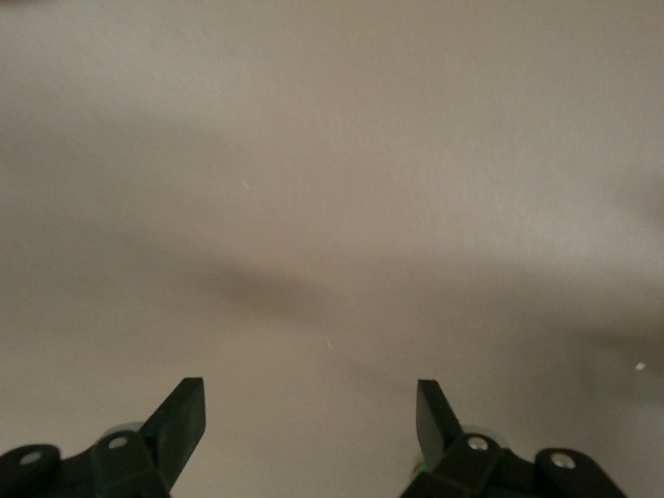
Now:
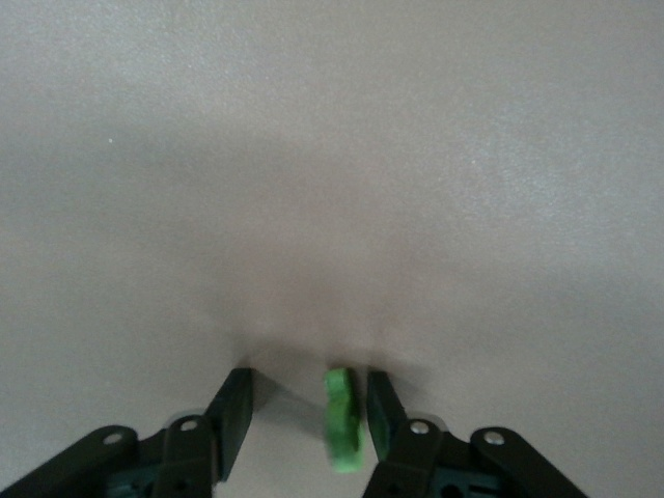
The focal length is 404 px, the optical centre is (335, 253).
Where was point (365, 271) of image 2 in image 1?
[462, 411]
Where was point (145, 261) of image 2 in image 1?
[343, 406]
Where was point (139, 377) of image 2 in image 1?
[332, 466]
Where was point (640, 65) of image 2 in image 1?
[604, 317]
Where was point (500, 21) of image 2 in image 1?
[539, 295]
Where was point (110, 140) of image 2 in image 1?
[331, 346]
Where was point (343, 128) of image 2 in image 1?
[457, 342]
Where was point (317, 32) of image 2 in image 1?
[448, 297]
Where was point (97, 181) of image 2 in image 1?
[320, 365]
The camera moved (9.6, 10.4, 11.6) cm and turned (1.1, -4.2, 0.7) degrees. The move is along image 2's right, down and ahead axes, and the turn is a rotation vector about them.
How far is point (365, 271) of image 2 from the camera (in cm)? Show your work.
In image 1: (462, 411)
Lens distortion: small
Corrected for the turn = (462, 411) rotated by (-1.1, 4.2, -0.7) degrees = (499, 423)
Shift in y = 423 - 271 = 152 px
Pixels from centre = 423 - 253 = 170 px
Depth = (focal length * move down - pixels from centre * move ahead) / shift = (404 * 10.4 - 170 * 11.6) / 152 = (4201.6 - 1972) / 152 = 2229.6 / 152 = 14.7 cm
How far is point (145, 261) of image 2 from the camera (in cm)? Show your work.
In image 1: (343, 406)
Lens distortion: small
Corrected for the turn = (343, 406) rotated by (-1.1, 4.2, -0.7) degrees = (375, 415)
Shift in x = 375 - 145 = 230 px
Pixels from centre = 375 - 335 = 40 px
Depth = (focal length * move right - pixels from centre * move ahead) / shift = (404 * 9.6 - 40 * 11.6) / 230 = (3878.4 - 464) / 230 = 3414.4 / 230 = 14.8 cm
